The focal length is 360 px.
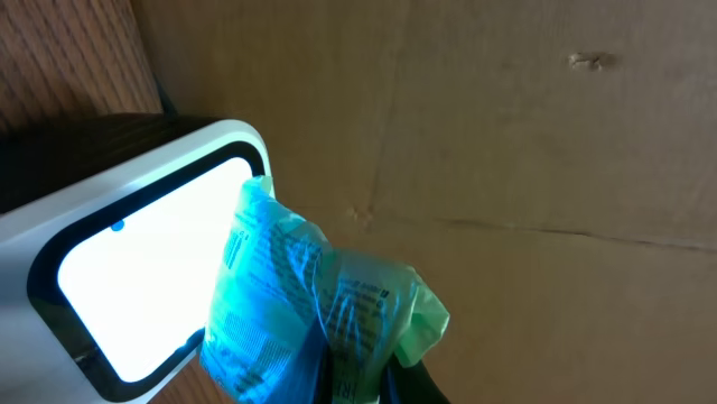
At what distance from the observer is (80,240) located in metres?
0.10

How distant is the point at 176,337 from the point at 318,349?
3.48 inches

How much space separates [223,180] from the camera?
0.452 ft

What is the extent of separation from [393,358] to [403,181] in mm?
159

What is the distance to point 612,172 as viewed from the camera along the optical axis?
192 mm

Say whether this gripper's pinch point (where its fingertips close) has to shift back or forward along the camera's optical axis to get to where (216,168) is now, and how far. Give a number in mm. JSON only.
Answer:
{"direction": "forward", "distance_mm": 39}

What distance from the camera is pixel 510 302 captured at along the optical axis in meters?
0.26

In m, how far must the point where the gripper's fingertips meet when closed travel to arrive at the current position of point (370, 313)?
0.02

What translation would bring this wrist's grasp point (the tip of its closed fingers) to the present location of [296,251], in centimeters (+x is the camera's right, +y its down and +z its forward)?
(-1.5, -2.1, 0.0)

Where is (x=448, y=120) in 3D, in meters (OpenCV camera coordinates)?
(0.050, -0.043, 0.195)

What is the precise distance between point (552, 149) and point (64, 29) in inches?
9.23

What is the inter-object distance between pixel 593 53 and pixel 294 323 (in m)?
0.17

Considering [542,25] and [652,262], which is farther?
[652,262]

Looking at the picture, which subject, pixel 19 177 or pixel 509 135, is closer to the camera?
pixel 19 177

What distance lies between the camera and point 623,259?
0.22 meters

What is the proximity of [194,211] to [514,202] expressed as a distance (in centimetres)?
17.3

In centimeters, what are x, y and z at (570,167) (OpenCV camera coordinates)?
(11.6, -1.8, 19.5)

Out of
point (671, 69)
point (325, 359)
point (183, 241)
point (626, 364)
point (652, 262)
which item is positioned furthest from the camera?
point (626, 364)

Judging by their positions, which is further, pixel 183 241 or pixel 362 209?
pixel 362 209

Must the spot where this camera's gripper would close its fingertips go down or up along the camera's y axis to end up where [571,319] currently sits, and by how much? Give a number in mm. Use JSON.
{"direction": "down", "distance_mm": 48}

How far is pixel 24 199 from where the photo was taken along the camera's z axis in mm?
92

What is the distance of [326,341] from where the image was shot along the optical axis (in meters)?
0.08

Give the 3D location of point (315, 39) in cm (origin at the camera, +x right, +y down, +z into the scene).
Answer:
(-2.1, -8.3, 18.8)

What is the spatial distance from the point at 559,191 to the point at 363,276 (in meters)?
0.17

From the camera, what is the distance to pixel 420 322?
0.270ft

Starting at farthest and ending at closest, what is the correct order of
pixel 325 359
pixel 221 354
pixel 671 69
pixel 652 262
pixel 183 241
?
pixel 652 262
pixel 671 69
pixel 183 241
pixel 221 354
pixel 325 359

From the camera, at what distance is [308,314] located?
0.09 m
